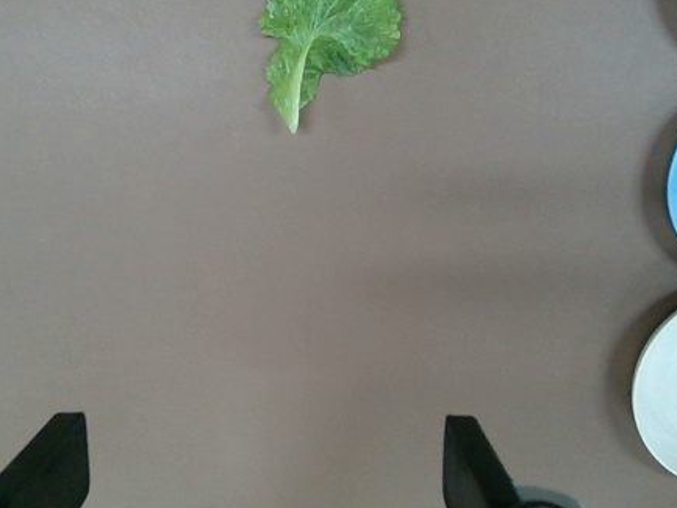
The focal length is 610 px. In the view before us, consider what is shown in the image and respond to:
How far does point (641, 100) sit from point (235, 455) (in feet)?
1.84

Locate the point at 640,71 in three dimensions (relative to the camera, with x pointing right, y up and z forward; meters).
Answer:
(0.291, 0.177, 0.591)

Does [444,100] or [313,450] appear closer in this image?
[444,100]

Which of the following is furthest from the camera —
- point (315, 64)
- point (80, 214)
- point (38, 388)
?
point (38, 388)

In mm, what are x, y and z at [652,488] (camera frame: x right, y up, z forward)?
(345, -258, 699)

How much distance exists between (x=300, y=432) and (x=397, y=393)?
11.5 cm

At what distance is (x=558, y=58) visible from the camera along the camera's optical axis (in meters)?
0.59

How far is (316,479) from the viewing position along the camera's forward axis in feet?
2.26

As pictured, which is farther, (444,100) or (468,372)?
(468,372)

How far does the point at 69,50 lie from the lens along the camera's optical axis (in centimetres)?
57.2

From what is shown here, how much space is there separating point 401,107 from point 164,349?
355 mm

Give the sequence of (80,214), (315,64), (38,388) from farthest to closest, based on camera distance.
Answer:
(38,388)
(80,214)
(315,64)

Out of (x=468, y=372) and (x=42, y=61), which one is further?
(x=468, y=372)

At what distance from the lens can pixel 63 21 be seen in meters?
0.56

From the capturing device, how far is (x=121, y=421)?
2.193 feet

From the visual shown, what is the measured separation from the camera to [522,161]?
0.61m

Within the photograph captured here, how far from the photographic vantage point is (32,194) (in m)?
0.61

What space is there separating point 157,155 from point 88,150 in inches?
2.79

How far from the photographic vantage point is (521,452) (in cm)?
68.6

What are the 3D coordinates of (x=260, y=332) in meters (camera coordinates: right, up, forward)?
(-0.084, -0.083, 0.647)

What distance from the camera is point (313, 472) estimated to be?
688 millimetres

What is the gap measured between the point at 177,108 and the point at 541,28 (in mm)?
362

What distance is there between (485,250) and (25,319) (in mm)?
493
